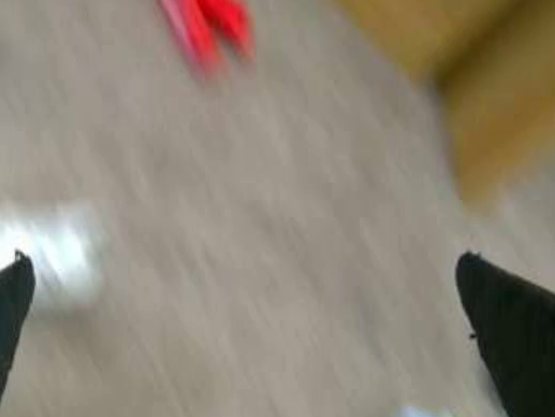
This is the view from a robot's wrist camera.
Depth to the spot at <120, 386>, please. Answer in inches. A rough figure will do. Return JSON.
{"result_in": 15}
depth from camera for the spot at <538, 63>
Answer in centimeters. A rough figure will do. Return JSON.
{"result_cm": 83}
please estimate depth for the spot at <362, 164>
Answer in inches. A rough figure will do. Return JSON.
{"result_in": 28}
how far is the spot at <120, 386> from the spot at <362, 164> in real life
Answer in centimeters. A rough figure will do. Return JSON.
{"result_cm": 43}
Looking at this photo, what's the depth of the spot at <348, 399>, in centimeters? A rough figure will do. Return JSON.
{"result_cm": 53}
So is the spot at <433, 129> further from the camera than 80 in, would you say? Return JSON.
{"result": false}
